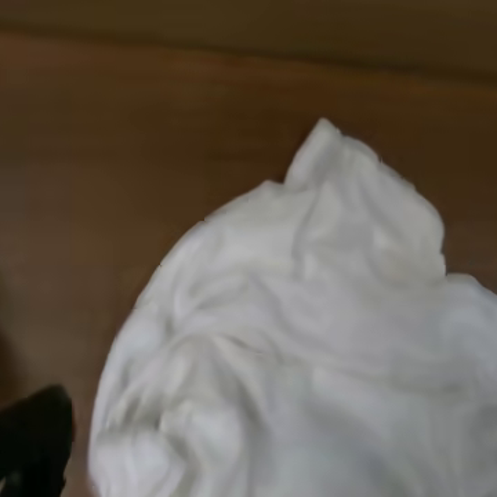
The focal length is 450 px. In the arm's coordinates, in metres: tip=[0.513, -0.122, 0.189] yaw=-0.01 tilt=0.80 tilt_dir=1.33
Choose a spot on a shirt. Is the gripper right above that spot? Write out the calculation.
Shirt: pixel (320, 332)
Going straight down, the gripper lands at: (217, 401)
Gap right in the picture: about 0.068 m
Gap up in the picture: about 0.046 m
Picture right, in the arm's axes = (cos(yaw), sin(yaw)) = (cos(-0.01), sin(-0.01)) = (1.000, -0.010)
Picture up, in the arm's axes = (-sin(yaw), cos(yaw)) = (0.010, 1.000)
Move = gap right * picture right + gap up * picture up = 0.068 * (1.000, -0.010) + 0.046 * (0.010, 1.000) = (0.068, 0.045) m
New position = tip + move = (0.513, -0.122) + (0.068, 0.045) = (0.581, -0.077) m
Length of the move = sqrt(0.068^2 + 0.045^2) = 0.082 m
Lined up (within 0.02 m)? 0.082 >= 0.02, so no
